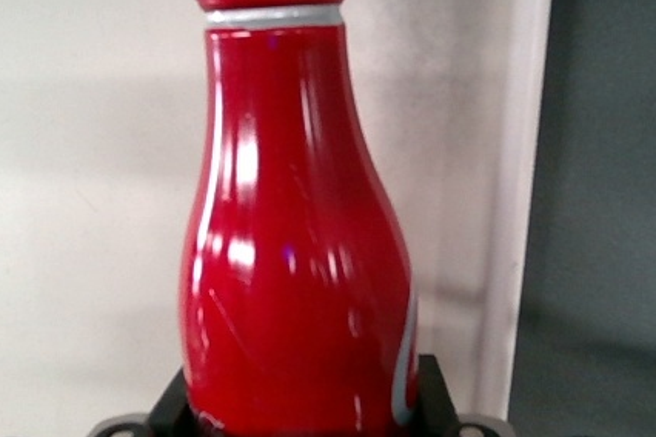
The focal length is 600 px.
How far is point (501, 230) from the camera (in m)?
0.172
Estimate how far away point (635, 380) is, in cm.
17.1
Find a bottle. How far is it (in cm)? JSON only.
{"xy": [299, 308], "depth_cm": 11.0}
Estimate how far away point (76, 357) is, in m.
0.226
